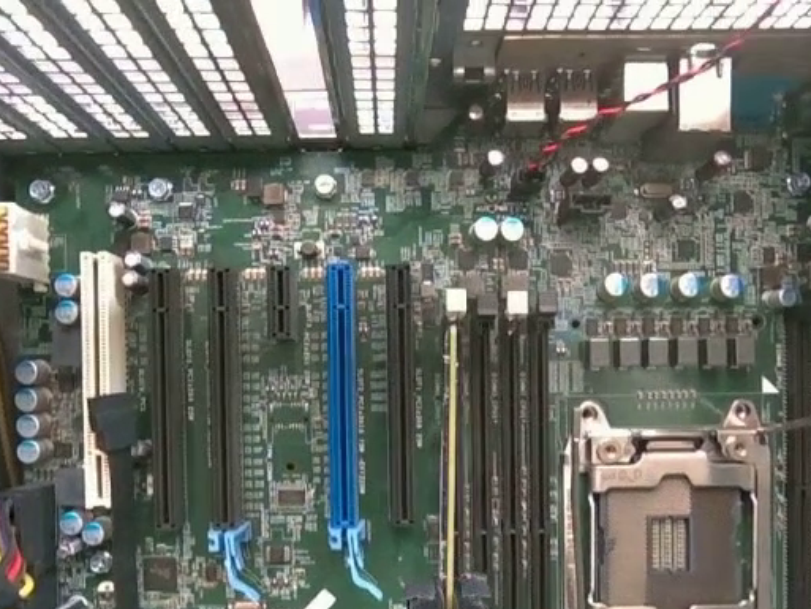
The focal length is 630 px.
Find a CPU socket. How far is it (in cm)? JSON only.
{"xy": [667, 506], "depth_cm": 22.1}
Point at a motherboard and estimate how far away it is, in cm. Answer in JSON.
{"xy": [405, 364], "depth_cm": 21.2}
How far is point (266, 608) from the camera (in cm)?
22.3
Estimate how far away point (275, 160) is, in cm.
22.1
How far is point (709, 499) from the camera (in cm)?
22.2
